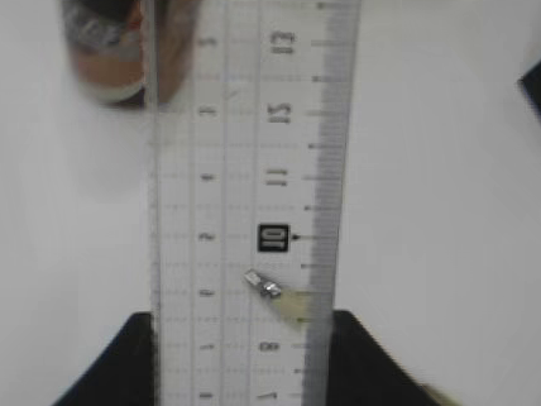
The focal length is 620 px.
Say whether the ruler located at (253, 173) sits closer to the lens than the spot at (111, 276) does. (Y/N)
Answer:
Y.
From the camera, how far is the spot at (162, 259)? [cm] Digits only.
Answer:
9.8
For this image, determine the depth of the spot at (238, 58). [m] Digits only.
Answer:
0.089
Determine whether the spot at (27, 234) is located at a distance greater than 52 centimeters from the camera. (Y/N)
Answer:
N.
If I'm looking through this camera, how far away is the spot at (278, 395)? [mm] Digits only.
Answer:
107
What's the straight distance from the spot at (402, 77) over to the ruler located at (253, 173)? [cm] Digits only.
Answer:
26.0
